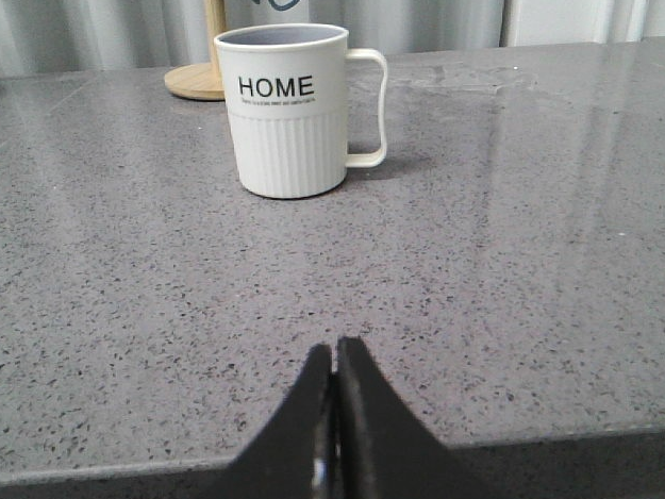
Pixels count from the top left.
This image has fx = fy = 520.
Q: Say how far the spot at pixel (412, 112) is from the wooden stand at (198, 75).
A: 265 mm
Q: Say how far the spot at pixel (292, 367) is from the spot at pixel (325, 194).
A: 160 mm
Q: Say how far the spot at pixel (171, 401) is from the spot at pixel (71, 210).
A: 199 mm
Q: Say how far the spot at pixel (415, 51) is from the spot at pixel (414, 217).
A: 498 mm
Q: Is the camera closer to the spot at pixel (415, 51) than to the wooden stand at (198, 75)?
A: no
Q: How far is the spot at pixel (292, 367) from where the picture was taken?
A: 201 mm
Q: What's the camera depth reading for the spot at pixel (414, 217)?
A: 304 mm
